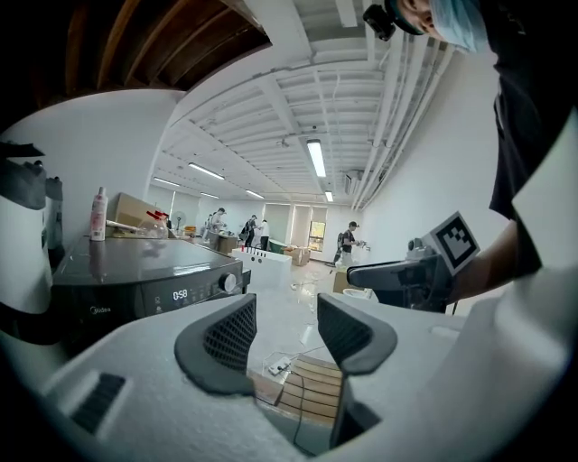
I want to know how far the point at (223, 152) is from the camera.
272 cm
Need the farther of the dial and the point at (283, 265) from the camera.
the point at (283, 265)
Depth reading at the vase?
can't see any vase
